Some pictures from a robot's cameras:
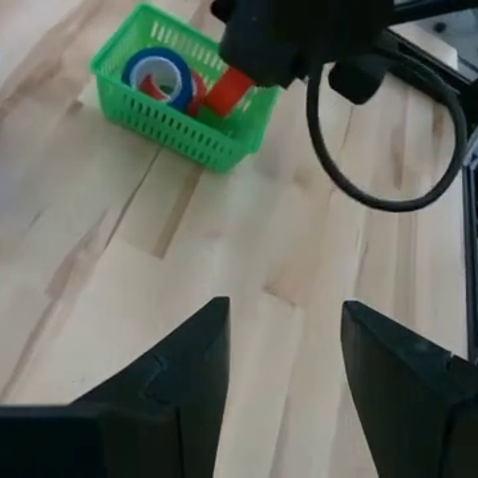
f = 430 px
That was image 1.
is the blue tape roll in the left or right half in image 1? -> Left
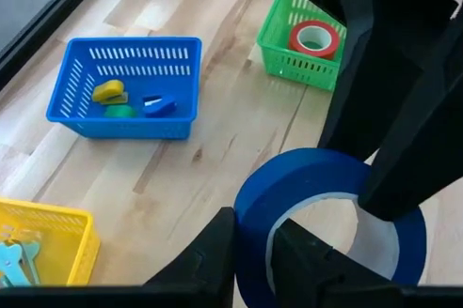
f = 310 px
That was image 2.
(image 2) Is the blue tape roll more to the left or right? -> Right
